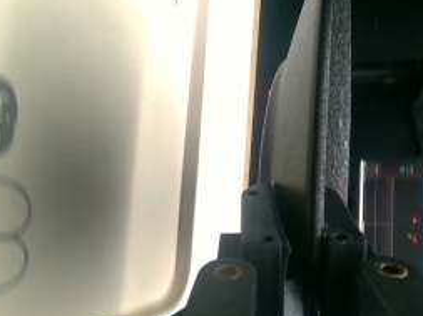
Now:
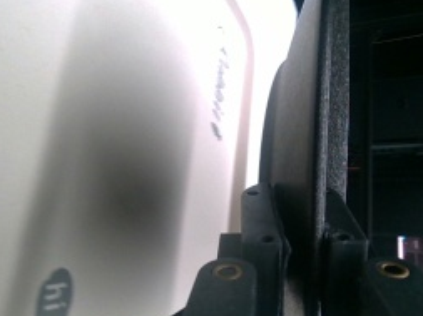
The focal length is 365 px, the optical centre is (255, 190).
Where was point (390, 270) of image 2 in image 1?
on the gripper
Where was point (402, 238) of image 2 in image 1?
[364, 163]
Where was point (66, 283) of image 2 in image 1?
[8, 99]
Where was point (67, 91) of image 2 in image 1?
out of view
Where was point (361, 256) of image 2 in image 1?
on the gripper
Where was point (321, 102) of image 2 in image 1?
on the gripper
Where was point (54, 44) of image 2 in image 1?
out of view
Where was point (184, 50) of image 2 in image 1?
out of view
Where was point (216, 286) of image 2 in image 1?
on the gripper
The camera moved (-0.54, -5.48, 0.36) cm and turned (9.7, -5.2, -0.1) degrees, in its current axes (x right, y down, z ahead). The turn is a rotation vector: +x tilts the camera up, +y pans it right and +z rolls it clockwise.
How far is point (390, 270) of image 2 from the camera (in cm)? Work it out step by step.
In image 1: it moves with the camera, so can't triangulate
Depth by eye ≈ 7.3 cm
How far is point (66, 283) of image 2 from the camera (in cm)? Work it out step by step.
In image 1: (8, 99)
Lens distortion: small
Corrected for the turn = (8, 99) rotated by (-9.7, 5.2, 0.1) degrees = (59, 165)
Parallax in y = 165 − 283 = -118 px
Pixels from centre = 165 − 190 = -25 px
Depth = (focal length × move down − pixels from centre × move ahead) ÷ parallax = (365 × (-5.48) − (-25) × 0.36) ÷ (-118) = (-2000.2 − (-9)) ÷ (-118) = -1991.2 ÷ (-118) = 16.9 cm
